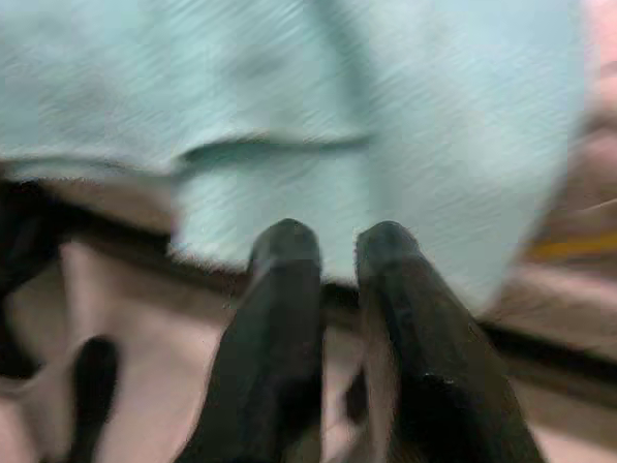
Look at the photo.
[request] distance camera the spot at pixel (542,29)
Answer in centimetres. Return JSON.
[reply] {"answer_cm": 13.4}
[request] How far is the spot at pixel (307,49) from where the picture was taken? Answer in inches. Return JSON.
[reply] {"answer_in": 5.2}
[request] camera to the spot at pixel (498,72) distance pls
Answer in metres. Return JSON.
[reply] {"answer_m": 0.128}
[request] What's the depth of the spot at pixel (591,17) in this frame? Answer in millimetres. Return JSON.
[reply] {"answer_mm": 136}
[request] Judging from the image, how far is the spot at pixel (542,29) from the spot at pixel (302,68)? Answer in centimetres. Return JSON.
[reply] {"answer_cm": 7.9}
